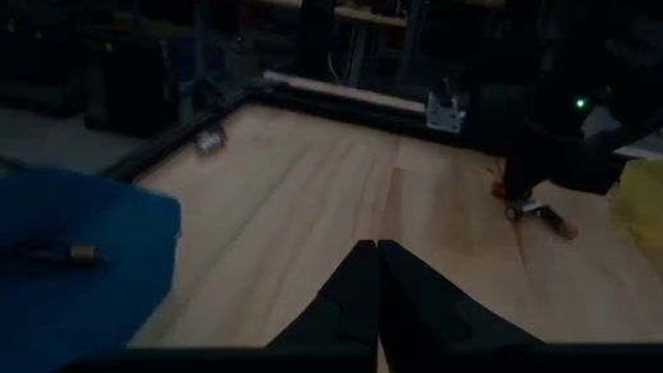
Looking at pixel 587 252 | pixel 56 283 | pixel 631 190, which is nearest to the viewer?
pixel 56 283

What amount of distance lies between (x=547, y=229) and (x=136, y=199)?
0.404 m

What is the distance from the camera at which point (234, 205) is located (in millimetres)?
406

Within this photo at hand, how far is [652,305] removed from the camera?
35.6 cm

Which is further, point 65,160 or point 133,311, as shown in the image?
point 65,160

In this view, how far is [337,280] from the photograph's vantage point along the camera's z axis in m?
0.080

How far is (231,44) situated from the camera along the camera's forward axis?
3671mm

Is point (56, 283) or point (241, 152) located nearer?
point (56, 283)

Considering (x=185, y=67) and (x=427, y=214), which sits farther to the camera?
(x=185, y=67)

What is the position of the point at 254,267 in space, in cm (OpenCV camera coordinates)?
(-6.1, 6.5, 33.4)

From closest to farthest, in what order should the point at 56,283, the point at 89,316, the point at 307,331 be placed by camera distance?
the point at 307,331 → the point at 89,316 → the point at 56,283

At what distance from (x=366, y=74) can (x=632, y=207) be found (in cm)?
290.7

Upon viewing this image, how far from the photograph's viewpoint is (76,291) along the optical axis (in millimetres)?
288

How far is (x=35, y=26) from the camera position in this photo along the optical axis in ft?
7.445

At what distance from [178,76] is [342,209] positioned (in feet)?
7.470

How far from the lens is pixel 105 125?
2.401 meters

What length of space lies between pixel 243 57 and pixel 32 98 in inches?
67.50

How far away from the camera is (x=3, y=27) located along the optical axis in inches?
91.40

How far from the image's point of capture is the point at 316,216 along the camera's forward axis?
411 mm

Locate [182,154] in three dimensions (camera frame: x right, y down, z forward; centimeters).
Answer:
(-17.1, -3.7, 48.5)

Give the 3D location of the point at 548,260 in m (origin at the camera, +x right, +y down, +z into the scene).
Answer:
(0.210, 0.071, 0.397)

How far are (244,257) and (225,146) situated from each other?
0.697 feet

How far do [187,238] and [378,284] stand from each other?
0.307 m
